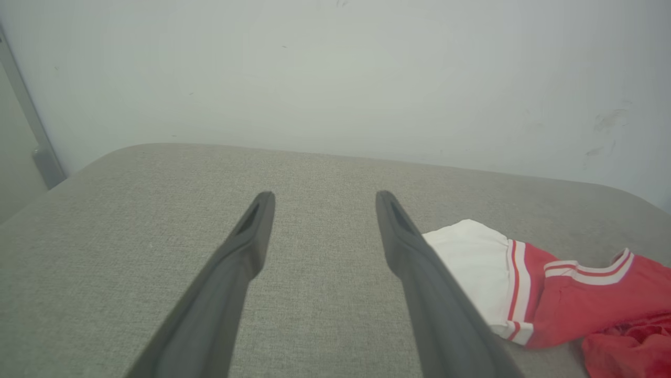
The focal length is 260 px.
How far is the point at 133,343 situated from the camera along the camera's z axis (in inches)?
7.18

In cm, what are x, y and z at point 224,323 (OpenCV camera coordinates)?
(-2.6, 3.5, 6.1)

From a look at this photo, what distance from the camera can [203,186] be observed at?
1.132 feet

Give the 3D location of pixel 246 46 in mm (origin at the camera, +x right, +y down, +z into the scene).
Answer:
(-180, -280, 531)

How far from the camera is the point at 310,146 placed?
652 millimetres

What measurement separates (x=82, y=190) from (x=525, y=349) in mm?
525

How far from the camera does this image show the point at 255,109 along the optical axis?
0.60m

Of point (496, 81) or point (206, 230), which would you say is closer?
point (206, 230)

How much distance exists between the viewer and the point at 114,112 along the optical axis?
595 millimetres

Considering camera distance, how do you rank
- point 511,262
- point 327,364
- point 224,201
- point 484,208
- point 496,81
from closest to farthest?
point 327,364, point 511,262, point 224,201, point 484,208, point 496,81

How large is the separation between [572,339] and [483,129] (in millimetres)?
549

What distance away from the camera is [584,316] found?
0.20 m

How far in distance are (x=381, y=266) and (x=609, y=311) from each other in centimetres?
19.9

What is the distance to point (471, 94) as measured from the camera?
1.956 feet

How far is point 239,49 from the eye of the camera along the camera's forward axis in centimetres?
53.3

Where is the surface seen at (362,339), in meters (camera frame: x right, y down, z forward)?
(0.024, 0.127, 0.203)

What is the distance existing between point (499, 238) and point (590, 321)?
11.6cm

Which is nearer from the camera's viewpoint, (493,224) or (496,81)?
(493,224)

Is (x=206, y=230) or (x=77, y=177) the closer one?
(x=206, y=230)

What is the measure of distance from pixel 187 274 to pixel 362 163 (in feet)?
1.04

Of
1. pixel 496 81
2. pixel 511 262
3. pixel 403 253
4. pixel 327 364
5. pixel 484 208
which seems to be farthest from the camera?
pixel 496 81

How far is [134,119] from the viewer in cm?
60.5

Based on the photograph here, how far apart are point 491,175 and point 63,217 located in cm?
64.9
